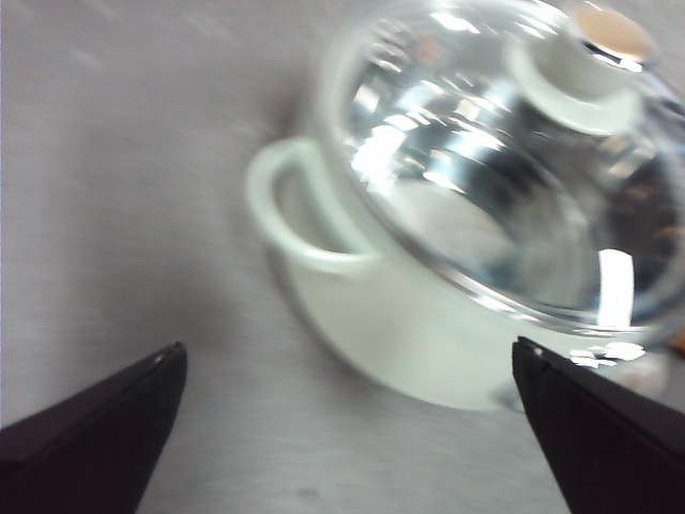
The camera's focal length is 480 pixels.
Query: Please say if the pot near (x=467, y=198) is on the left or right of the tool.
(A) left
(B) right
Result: B
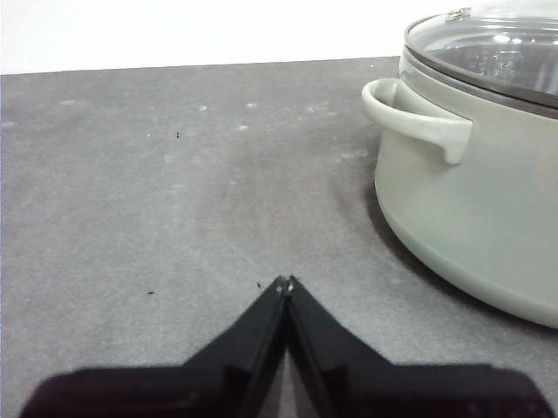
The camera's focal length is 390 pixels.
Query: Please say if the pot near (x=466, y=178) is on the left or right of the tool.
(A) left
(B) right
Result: B
